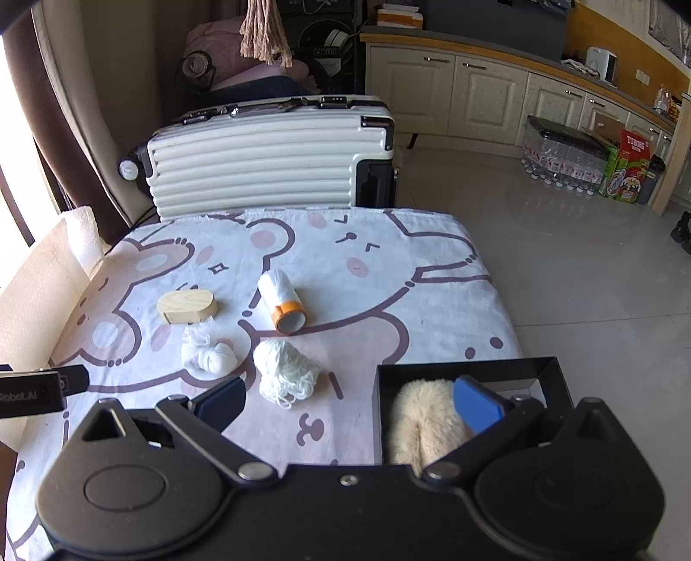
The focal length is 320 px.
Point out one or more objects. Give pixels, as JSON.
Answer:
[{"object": "bear-print cloth", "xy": [389, 268]}]

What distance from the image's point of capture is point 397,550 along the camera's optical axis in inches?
1.50

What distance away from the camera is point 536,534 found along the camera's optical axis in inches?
1.39

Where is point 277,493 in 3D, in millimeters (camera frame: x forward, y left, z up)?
(51, 14, -34)

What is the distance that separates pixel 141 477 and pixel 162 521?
0.045 feet

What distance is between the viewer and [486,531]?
40mm

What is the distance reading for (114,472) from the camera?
0.045m

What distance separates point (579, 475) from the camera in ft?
0.153

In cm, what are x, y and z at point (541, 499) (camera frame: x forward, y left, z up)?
(4.3, -3.4, -3.5)

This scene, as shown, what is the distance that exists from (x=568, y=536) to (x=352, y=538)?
36mm

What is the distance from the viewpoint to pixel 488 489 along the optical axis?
4.9 centimetres

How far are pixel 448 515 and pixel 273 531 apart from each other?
0.029m

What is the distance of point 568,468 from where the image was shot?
0.163ft

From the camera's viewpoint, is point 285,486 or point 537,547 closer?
point 537,547

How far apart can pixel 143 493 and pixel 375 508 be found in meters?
0.043

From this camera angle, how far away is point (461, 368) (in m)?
0.281

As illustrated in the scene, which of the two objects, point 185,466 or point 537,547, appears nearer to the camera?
point 537,547
